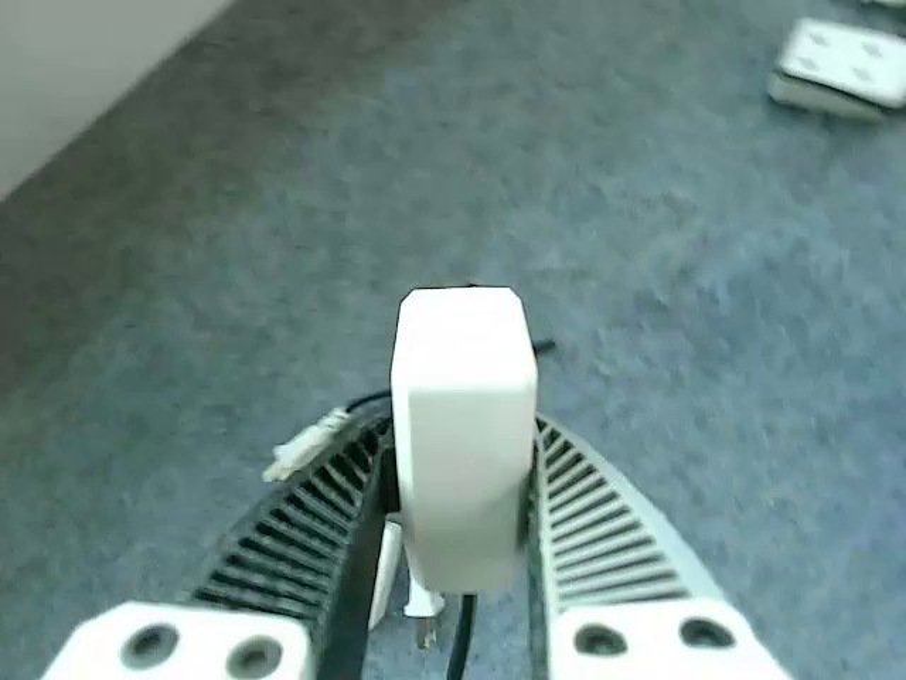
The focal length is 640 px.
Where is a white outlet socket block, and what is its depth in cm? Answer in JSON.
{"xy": [463, 425], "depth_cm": 10.8}
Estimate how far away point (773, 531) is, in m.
0.274
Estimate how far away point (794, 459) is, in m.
0.274
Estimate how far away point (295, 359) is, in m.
0.342
